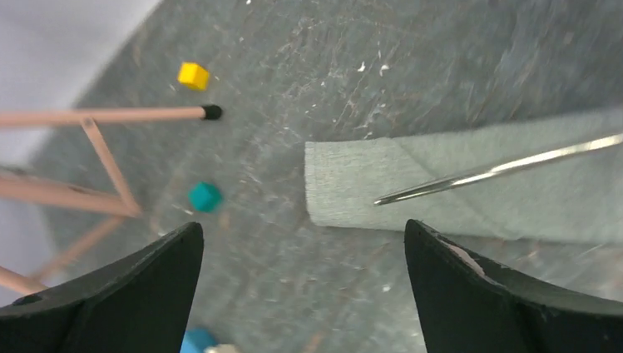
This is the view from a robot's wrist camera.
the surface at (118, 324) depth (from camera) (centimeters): 8.1
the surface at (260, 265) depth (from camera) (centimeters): 38.8
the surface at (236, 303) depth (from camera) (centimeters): 39.0
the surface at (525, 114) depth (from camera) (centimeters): 31.2
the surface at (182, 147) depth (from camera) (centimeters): 47.8
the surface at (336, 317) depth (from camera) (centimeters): 34.1
